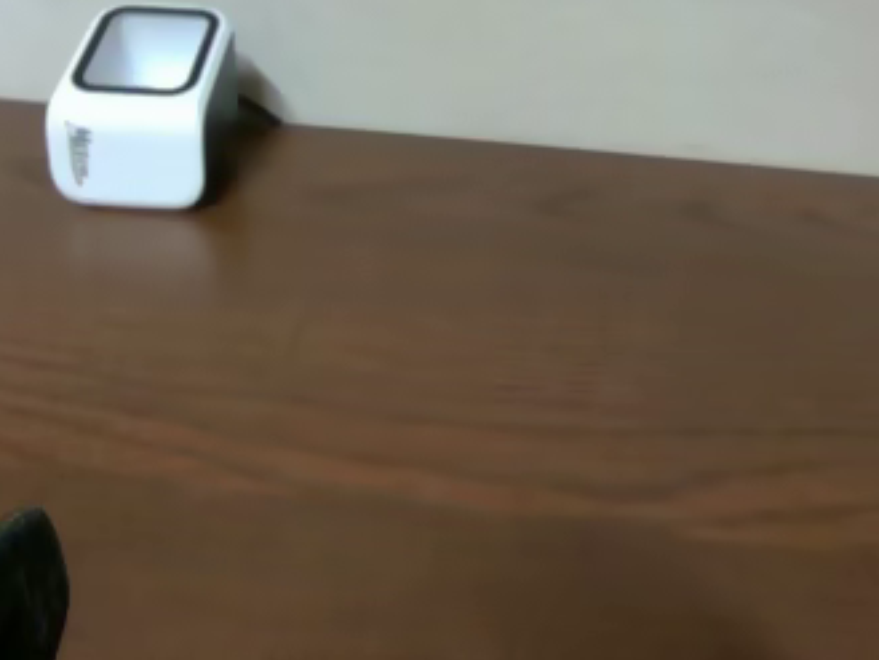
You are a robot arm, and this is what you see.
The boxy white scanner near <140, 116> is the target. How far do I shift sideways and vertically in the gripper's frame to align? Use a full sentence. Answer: In the end effector's frame, pointing the fingers straight at the boxy white scanner near <140, 116> calls for a shift of 7.7 inches left and 1.9 inches down.
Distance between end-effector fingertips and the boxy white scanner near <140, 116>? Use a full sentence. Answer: Measured at the fingertips, my distance to the boxy white scanner near <140, 116> is 17.5 inches.
